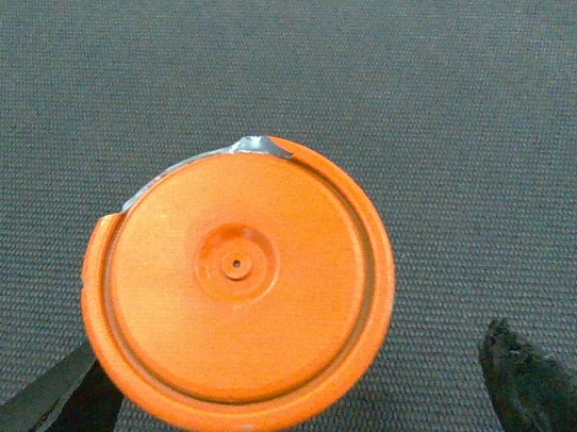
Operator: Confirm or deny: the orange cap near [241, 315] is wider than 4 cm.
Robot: Yes.
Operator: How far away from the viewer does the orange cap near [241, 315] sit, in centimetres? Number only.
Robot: 6.8
